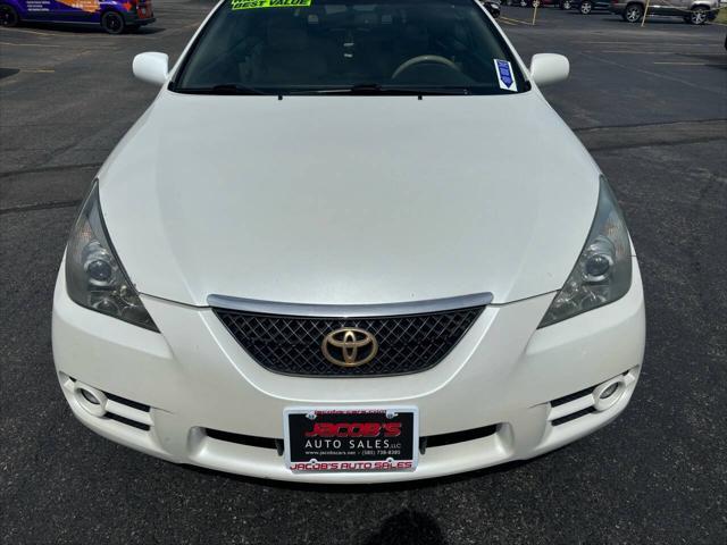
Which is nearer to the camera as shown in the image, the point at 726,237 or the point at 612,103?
the point at 726,237

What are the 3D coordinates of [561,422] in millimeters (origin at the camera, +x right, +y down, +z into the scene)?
(543, 412, 1588)

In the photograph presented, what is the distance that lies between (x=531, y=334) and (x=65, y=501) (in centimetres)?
147

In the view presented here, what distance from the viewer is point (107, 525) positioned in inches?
67.1

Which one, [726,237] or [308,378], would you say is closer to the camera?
[308,378]

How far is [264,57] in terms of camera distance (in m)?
2.63

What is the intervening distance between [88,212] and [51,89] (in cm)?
747

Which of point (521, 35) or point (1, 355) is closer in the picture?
point (1, 355)

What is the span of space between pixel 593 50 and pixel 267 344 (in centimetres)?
1433

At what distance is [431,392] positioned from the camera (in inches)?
54.6

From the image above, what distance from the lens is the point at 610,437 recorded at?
6.68 ft

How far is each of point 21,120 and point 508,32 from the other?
14644 mm

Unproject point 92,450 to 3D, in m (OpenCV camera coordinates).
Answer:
(-0.91, 0.60, 1.96)

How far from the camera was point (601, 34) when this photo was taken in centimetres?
1761

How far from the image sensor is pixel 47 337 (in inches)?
99.7

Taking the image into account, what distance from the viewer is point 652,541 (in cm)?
166

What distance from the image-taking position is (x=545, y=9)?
30016mm

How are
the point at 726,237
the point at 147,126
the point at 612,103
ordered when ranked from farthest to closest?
the point at 612,103, the point at 726,237, the point at 147,126

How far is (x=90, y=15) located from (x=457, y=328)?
52.6ft

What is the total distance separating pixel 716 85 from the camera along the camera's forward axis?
31.1ft

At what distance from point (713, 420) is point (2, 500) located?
7.93 ft

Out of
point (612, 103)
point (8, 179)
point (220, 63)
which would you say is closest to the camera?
point (220, 63)

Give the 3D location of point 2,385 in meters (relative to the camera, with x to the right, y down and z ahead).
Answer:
(-1.40, 0.44, 2.25)
